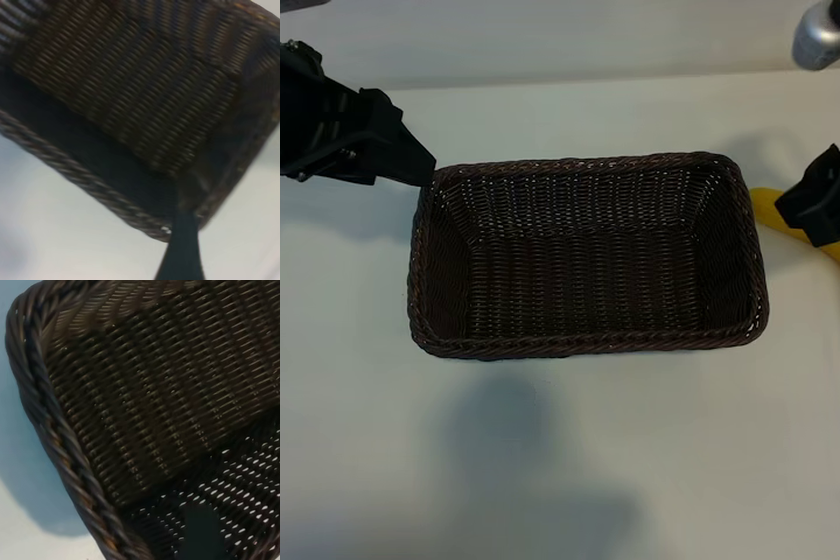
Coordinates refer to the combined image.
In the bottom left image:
> Going by depth from the camera, is the spot at (71, 444) the nearer one relative to the spot at (178, 437)?
yep
> Find the distance between the weave located at (147, 378) and the camera. In cm, please.
The weave located at (147, 378) sits about 17.6 centimeters away.
> Estimate how far from the lens the spot at (168, 326) is. In cm, please.
The camera is 17.6 centimeters from the spot at (168, 326).
> please estimate depth for the spot at (114, 470)
In cm, please.
Depth: 17.5 centimeters.
> So how far away from us is the spot at (191, 359) in this picture in cm?
18.1 centimeters.
